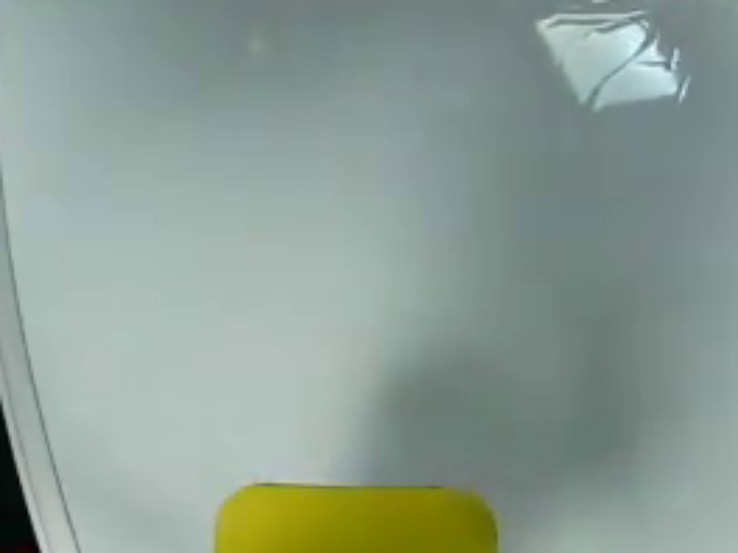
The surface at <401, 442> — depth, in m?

Around 0.201 meters

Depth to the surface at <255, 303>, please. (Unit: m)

Around 0.216 meters

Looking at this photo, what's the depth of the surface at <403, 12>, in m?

Around 0.258 meters

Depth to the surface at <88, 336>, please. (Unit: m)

Around 0.213 meters

